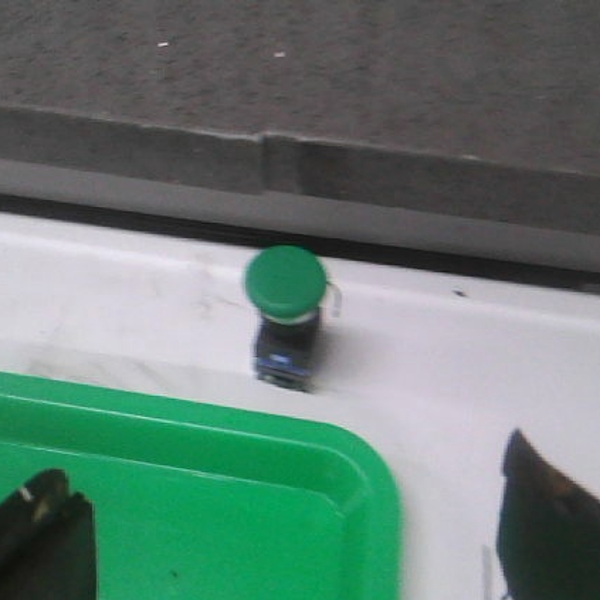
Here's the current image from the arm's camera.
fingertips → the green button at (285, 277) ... 197 mm
